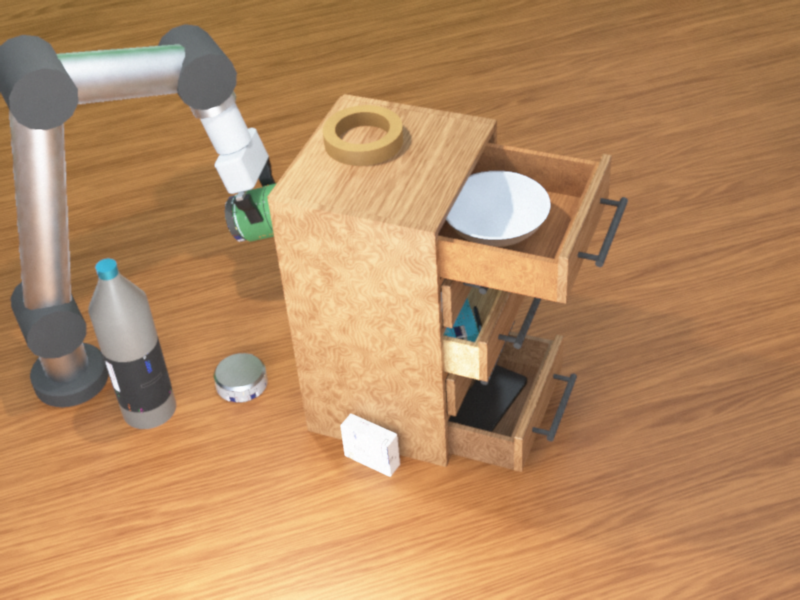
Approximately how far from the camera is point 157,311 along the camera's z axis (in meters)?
2.111

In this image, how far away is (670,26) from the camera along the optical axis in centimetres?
270.1

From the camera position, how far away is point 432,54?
267.4cm

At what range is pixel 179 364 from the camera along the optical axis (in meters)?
2.012

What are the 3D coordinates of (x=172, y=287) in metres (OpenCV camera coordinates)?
(-0.410, -0.023, 2.155)

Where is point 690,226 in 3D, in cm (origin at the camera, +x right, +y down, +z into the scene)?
(53.3, -13.5, 219.3)

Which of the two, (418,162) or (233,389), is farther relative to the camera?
(233,389)

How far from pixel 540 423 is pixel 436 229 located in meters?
0.477

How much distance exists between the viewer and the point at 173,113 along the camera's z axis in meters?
2.564

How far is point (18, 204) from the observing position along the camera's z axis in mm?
1740

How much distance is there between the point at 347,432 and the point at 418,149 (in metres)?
0.451

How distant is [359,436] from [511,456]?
228 millimetres

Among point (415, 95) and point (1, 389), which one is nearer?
point (1, 389)

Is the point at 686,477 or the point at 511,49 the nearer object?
the point at 686,477

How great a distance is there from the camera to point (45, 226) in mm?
1750

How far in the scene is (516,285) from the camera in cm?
153.6

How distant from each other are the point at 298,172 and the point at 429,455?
0.491m
